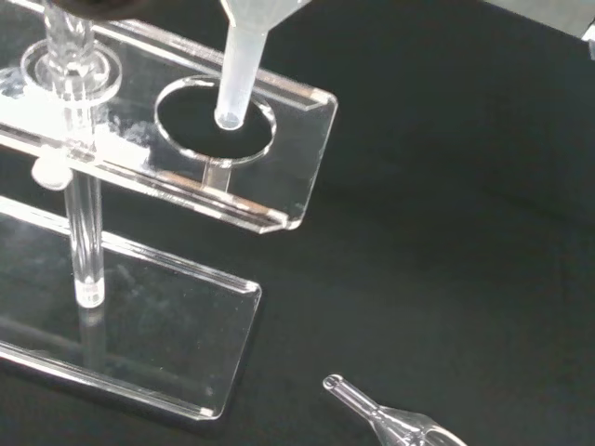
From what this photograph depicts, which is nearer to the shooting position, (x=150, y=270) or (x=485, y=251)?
(x=150, y=270)

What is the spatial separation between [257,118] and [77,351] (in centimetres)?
19.9

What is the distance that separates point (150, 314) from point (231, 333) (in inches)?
2.09

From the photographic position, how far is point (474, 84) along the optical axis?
2.005 ft

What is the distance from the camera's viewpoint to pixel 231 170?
0.203m

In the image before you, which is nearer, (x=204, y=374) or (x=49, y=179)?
(x=49, y=179)

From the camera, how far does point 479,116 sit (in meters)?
0.578

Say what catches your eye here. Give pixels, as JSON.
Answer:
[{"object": "clear acrylic funnel stand", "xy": [290, 190]}, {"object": "cloth nearby", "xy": [544, 11]}]

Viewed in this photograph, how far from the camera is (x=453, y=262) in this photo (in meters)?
0.454

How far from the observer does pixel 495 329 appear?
1.397ft

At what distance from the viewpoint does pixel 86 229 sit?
28.6cm

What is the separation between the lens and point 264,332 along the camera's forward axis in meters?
0.376

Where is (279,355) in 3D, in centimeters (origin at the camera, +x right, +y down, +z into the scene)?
(-1.3, 8.6, 36.9)

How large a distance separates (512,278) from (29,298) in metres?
0.354

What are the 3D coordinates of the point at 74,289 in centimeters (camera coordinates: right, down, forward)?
(-14.1, 4.1, 35.7)

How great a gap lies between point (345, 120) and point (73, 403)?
329 mm

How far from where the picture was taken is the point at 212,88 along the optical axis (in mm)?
225

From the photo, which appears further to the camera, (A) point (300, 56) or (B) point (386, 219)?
(A) point (300, 56)
